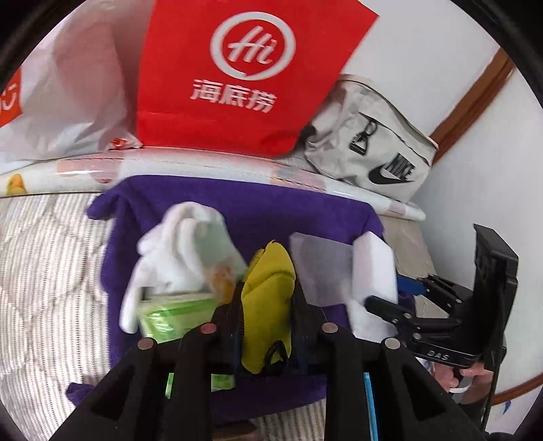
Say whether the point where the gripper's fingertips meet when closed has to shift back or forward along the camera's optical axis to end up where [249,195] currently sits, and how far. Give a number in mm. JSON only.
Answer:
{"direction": "forward", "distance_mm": 83}

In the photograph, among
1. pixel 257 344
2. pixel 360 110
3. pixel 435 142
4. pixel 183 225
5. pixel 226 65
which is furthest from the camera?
pixel 435 142

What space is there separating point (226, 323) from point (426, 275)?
18.67 inches

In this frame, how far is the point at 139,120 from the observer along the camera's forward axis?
0.191m

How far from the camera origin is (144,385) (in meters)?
0.044

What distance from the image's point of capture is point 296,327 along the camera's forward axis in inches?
3.17

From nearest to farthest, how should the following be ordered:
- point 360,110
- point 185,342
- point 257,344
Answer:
point 185,342, point 257,344, point 360,110

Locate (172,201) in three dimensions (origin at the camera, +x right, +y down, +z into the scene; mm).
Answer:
(-88, -32, 177)

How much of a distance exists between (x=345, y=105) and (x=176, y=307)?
0.322 meters

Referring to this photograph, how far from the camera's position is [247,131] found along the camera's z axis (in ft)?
0.803

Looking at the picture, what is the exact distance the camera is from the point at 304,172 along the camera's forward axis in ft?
0.873

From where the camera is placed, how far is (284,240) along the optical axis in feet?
0.757

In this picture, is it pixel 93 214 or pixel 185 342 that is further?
pixel 93 214

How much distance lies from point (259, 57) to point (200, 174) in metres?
0.142

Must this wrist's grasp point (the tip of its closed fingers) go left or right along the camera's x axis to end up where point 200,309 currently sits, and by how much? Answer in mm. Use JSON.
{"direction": "left", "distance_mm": 41}

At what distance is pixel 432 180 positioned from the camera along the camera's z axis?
19.73 inches

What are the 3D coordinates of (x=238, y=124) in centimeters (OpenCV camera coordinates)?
(-3.7, -13.9, 23.2)

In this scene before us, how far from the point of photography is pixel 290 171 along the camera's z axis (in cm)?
25.2

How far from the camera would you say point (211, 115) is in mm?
212

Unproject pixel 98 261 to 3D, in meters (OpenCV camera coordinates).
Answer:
(-0.156, 0.023, 0.144)

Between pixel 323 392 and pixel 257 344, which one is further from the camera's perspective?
pixel 323 392

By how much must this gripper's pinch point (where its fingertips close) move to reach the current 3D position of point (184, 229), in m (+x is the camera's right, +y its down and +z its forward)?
(-0.056, -0.039, 0.001)

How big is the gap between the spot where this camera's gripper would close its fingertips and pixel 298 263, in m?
0.093

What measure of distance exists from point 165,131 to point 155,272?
0.192m

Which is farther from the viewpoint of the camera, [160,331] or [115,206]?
[115,206]

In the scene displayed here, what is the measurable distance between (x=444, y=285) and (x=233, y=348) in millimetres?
259

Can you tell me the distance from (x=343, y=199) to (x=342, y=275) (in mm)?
111
